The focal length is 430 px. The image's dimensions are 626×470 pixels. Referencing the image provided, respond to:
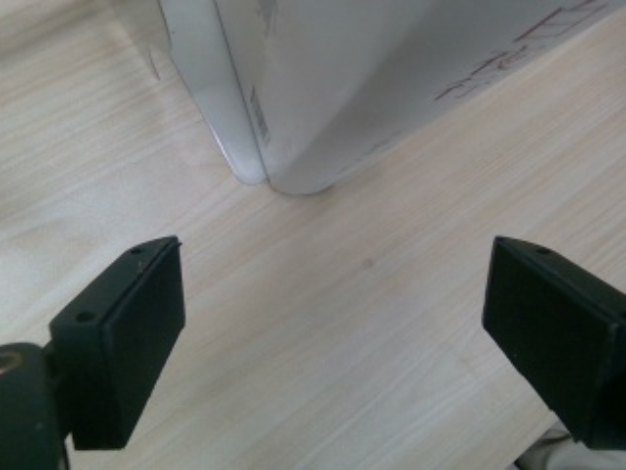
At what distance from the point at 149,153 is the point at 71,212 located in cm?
4.8

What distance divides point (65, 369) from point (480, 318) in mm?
244

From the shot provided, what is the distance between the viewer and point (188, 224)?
0.220 meters

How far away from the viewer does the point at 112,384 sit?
65 mm

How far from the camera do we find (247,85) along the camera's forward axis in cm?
21.1

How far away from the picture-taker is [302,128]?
0.153 meters

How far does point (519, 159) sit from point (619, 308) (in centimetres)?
23.0

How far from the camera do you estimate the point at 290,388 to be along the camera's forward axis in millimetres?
228

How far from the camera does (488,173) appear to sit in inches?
10.58

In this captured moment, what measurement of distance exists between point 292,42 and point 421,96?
0.050 meters

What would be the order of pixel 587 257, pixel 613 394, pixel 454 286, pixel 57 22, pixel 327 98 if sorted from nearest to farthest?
pixel 613 394
pixel 327 98
pixel 57 22
pixel 454 286
pixel 587 257

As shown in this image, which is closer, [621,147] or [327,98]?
[327,98]

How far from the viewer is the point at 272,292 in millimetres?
229

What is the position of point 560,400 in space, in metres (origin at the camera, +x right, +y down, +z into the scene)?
(0.044, 0.030, 0.078)

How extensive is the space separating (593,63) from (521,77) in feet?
0.198

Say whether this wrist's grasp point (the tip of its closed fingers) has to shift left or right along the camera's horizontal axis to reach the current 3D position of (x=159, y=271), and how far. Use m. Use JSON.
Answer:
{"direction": "left", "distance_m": 0.035}

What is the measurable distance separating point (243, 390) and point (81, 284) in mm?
98

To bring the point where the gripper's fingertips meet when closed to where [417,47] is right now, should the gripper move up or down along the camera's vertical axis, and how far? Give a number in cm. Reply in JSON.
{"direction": "up", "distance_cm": 4.6}

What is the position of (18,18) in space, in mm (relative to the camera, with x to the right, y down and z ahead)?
(-147, -108, 204)

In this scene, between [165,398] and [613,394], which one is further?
[165,398]

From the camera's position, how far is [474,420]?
257mm

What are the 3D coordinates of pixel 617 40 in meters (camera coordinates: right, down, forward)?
(0.211, -0.136, 0.303)

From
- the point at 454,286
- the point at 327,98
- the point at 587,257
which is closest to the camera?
the point at 327,98

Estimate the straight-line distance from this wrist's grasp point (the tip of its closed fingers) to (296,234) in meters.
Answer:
0.122

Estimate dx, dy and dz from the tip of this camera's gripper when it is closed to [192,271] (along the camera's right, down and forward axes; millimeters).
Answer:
(-67, 11, 105)

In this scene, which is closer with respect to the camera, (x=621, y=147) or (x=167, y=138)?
(x=167, y=138)

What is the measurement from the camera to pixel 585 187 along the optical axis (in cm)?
28.8
